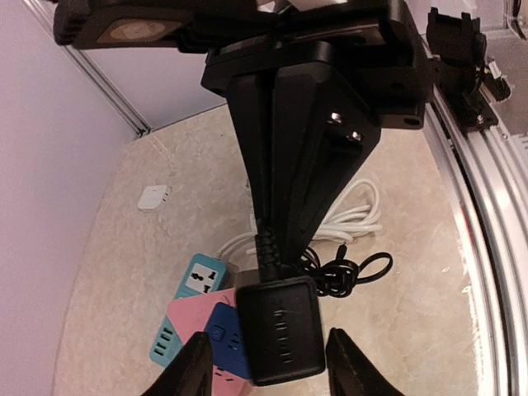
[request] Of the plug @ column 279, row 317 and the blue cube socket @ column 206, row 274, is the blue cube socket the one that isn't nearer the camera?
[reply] Yes.
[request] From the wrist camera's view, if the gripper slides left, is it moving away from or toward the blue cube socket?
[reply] Toward.
